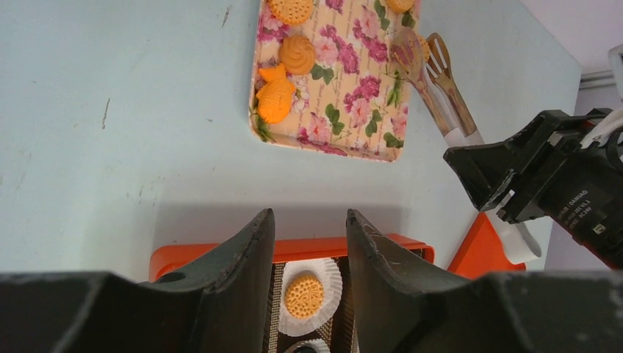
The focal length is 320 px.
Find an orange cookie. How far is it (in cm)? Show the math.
Position in the image: (303, 293)
Endpoints: (288, 311), (320, 282)
Span in pixels = sqrt((320 - 288)^2 + (311 - 282)^2) = 43 px
True span ≈ 4.6 cm
Distance = focal length * true span / span in pixels = 320 * 4.6 / 43 = 34.2 cm
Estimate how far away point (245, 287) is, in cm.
8.1
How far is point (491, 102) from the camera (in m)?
0.540
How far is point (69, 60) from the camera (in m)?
0.242
